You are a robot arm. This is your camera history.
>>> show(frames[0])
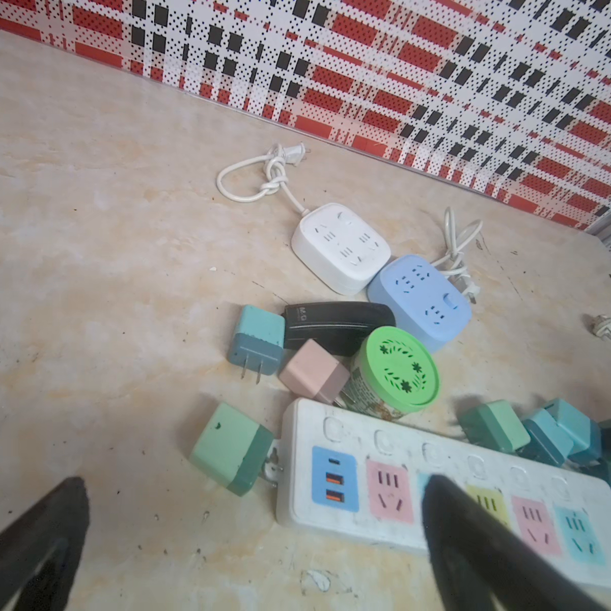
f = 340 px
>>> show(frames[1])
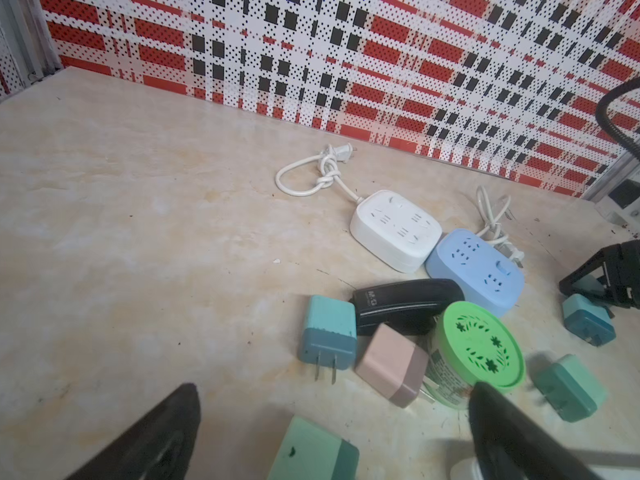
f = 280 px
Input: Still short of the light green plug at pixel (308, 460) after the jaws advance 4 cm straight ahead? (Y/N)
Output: N
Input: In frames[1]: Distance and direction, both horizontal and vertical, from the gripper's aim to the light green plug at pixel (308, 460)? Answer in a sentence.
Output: Lining the jaws up with the light green plug at pixel (308, 460) requires a translation of 1.3 cm to the left and 8.1 cm down.
